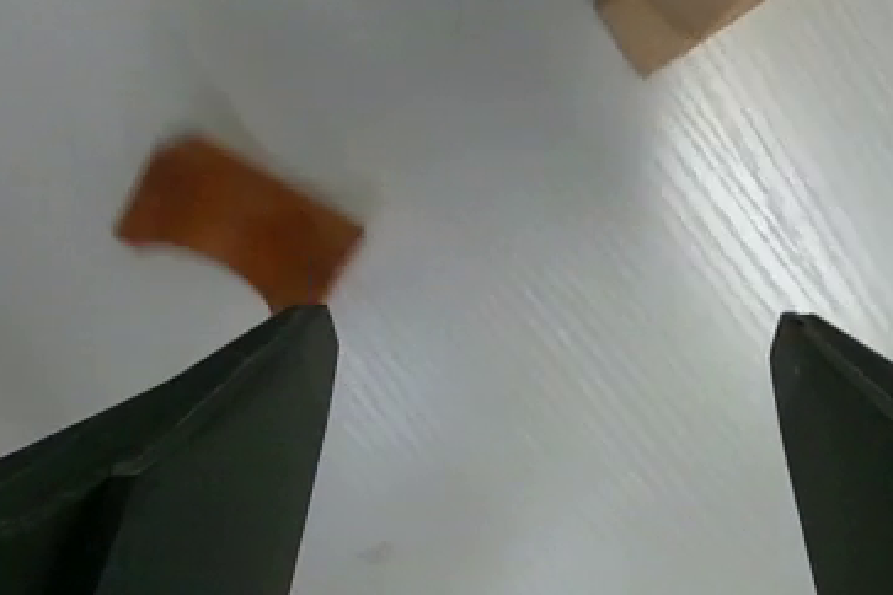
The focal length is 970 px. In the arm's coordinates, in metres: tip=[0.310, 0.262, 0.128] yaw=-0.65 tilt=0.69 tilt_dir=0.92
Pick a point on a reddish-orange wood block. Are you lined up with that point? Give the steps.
Reddish-orange wood block: at (202, 200)
Where the gripper would land if it went straight down: (546, 190)
Gap right in the picture ~ -0.097 m
Gap up in the picture ~ 0.000 m
Picture right, in the arm's axes = (cos(yaw), sin(yaw)) = (cos(-0.65), sin(-0.65)) = (0.796, -0.605)
Picture up, in the arm's axes = (-sin(yaw), cos(yaw)) = (0.605, 0.796)
Move = gap right * picture right + gap up * picture up = -0.097 * (0.796, -0.605) + 0.000 * (0.605, 0.796) = (-0.077, 0.059) m
Target = tip + move = (0.310, 0.262) + (-0.077, 0.059) = (0.233, 0.321) m
Distance to move = sqrt((-0.077)**2 + 0.059**2) = 0.097 m
Lined up (within 0.02 m)? 0.097 >= 0.02, so no
